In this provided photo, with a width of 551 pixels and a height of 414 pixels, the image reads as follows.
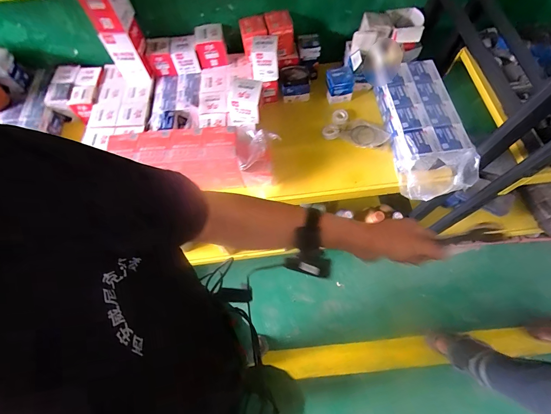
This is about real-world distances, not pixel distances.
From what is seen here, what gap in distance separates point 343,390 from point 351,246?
112.6 cm

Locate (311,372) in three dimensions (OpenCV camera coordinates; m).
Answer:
(0.160, 0.742, 1.290)

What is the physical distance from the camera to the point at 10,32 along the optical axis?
882 mm

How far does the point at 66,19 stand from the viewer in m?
0.785

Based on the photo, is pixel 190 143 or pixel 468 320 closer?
pixel 190 143

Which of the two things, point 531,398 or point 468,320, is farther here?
point 468,320

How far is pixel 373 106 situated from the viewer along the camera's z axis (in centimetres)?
94.7

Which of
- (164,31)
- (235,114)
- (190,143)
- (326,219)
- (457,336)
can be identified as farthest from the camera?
(457,336)

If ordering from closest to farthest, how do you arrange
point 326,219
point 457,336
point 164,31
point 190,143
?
point 326,219 → point 190,143 → point 164,31 → point 457,336

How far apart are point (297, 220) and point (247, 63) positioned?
684mm

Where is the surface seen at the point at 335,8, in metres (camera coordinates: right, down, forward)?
(0.170, -0.564, 0.821)

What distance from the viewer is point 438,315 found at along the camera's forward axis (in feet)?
4.516

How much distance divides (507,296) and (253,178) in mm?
1334

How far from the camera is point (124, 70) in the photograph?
866 millimetres

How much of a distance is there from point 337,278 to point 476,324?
647 mm

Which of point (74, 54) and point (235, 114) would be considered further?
point (74, 54)

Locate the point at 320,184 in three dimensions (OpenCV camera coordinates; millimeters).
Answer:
(129, -64, 819)

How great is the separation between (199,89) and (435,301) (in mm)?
1398

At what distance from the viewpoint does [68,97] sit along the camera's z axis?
863mm

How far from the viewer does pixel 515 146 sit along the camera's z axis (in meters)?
0.751

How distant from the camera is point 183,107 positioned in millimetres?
831

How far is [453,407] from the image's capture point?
1.175 meters

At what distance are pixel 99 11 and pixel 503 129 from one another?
103.9 centimetres
